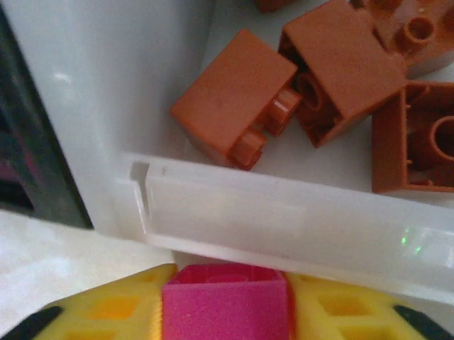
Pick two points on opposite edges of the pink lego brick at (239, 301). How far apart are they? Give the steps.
Physical span: about 3.1 cm
Opposite edges: (163, 301), (289, 301)
Span in the image = 289 - 163 = 126 px
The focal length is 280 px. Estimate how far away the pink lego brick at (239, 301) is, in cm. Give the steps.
Distance = focal length * physical span / span in the image = 280 * 3.1 / 126 = 6.9 cm
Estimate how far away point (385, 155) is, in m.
0.085
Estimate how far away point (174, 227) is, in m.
0.065
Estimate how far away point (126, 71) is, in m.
0.054
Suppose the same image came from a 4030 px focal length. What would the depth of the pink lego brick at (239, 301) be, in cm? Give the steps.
Distance = focal length * physical span / span in the image = 4030 * 3.1 / 126 = 99.2 cm
